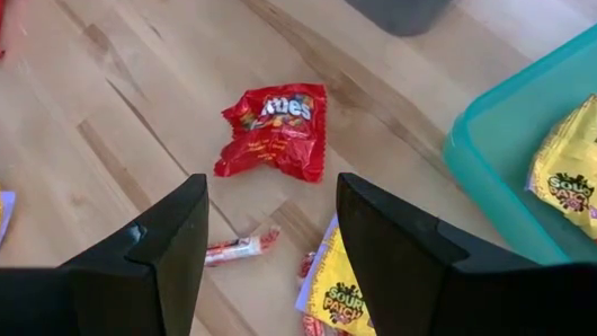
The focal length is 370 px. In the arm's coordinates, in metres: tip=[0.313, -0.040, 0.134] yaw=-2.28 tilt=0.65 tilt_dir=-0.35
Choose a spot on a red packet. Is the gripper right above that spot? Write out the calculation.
Red packet: pixel (273, 132)
Going straight down, the gripper lands at: (317, 209)
Gap right in the picture ~ -0.024 m
Gap up in the picture ~ 0.048 m
Picture right, in the arm's axes = (cos(yaw), sin(yaw)) = (cos(-2.28), sin(-2.28)) = (-0.651, -0.759)
Picture up, in the arm's axes = (-sin(yaw), cos(yaw)) = (0.759, -0.651)
Move = gap right * picture right + gap up * picture up = -0.024 * (-0.651, -0.759) + 0.048 * (0.759, -0.651) = (0.052, -0.013) m
Goal = tip + move = (0.313, -0.040) + (0.052, -0.013) = (0.365, -0.053) m
Length of the move = sqrt(0.052**2 + (-0.013)**2) = 0.054 m
Lined up (within 0.02 m)? 0.054 >= 0.02, so no
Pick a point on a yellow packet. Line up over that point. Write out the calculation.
Yellow packet: pixel (570, 174)
Going straight down, the gripper lands at: (317, 209)
Gap right in the picture ~ 0.140 m
Gap up in the picture ~ 0.019 m
Picture right, in the arm's axes = (cos(yaw), sin(yaw)) = (cos(-2.28), sin(-2.28)) = (-0.651, -0.759)
Picture up, in the arm's axes = (-sin(yaw), cos(yaw)) = (0.759, -0.651)
Move = gap right * picture right + gap up * picture up = 0.140 * (-0.651, -0.759) + 0.019 * (0.759, -0.651) = (-0.077, -0.119) m
Goal = tip + move = (0.313, -0.040) + (-0.077, -0.119) = (0.236, -0.159) m
Length of the move = sqrt((-0.077)**2 + (-0.119)**2) = 0.142 m
Already lined up (within 0.02 m)? 0.142 >= 0.02, so no
